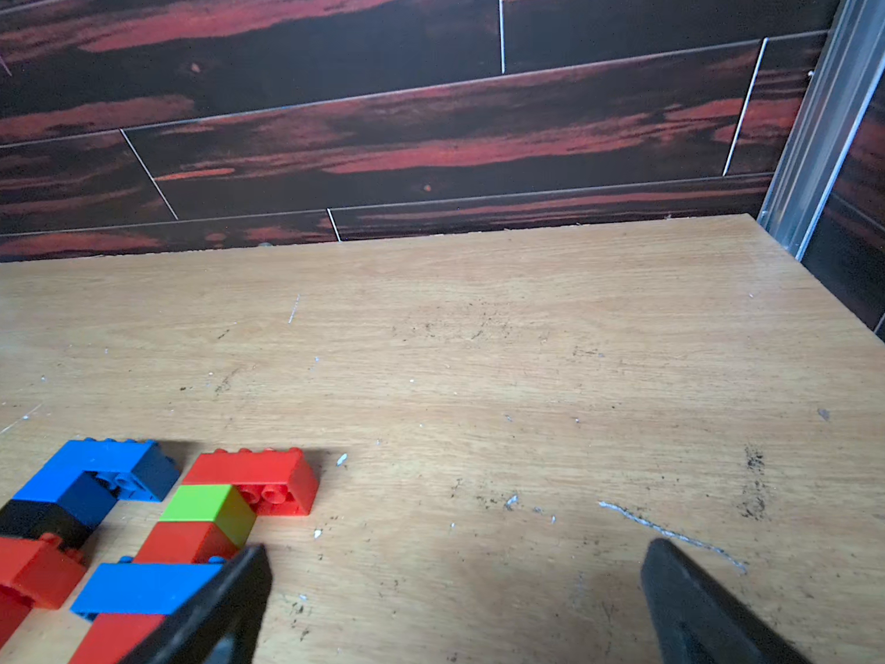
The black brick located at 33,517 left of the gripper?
yes
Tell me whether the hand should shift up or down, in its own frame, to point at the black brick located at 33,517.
down
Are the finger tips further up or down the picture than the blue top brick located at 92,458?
down
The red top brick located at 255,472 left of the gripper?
yes
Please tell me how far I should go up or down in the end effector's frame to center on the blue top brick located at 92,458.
7.7 cm down
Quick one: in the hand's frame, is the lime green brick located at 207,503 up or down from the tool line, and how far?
7.1 cm down
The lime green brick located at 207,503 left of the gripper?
yes
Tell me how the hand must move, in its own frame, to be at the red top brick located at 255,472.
10.5 cm left, 6.6 cm down and 9.6 cm forward
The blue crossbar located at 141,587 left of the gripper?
yes
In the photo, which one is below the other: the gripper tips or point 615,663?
point 615,663
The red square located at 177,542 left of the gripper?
yes
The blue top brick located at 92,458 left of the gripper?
yes
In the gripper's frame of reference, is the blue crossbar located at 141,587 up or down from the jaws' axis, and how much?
8.0 cm down
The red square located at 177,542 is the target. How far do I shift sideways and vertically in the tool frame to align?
13.1 cm left and 7.7 cm down
